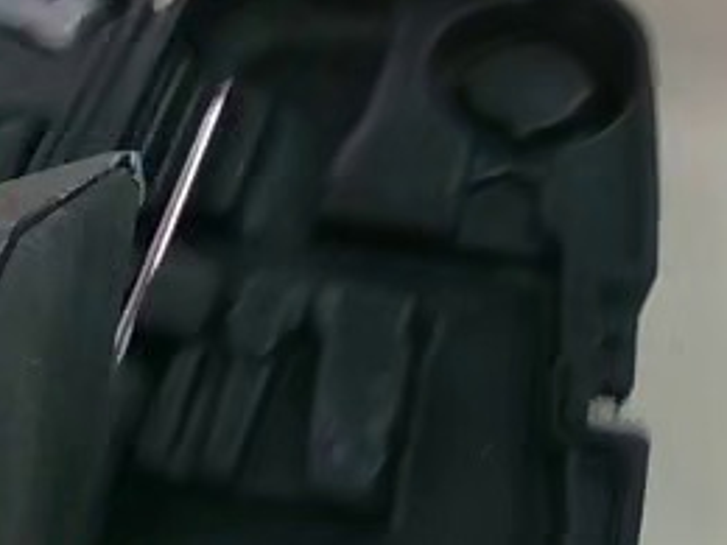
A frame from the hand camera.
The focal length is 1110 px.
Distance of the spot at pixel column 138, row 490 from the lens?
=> Around 25.2 cm
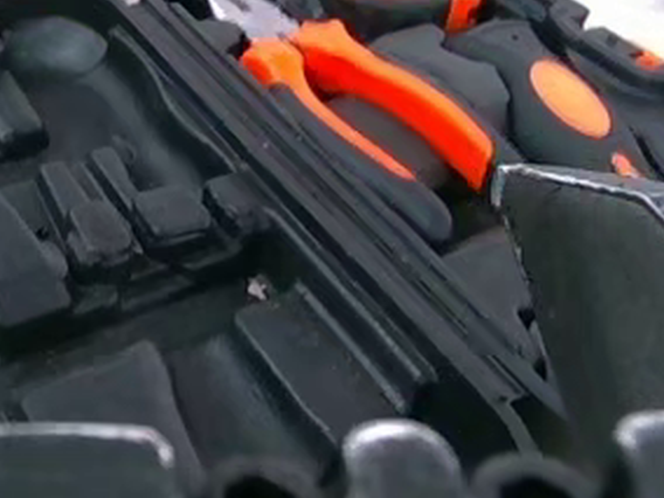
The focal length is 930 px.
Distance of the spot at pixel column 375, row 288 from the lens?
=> Around 24.1 cm
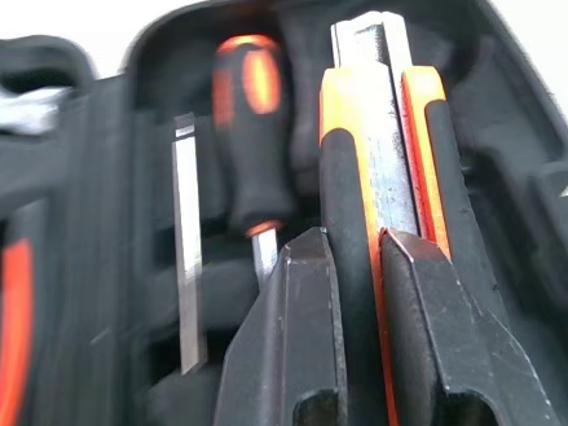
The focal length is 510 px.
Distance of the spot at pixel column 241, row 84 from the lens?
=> Around 18.4 cm
